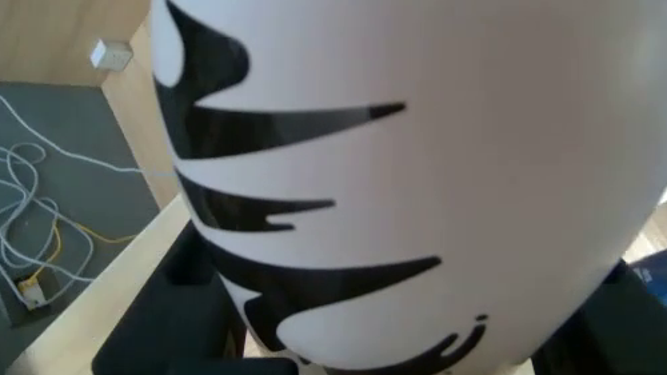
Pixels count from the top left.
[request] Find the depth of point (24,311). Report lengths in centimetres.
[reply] 102.2 centimetres
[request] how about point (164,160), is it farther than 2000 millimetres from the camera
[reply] No
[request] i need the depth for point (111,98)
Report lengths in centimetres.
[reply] 142.4 centimetres
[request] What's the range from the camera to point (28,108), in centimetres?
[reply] 126.9 centimetres
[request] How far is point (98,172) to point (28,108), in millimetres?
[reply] 260 millimetres
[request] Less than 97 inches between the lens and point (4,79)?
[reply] Yes
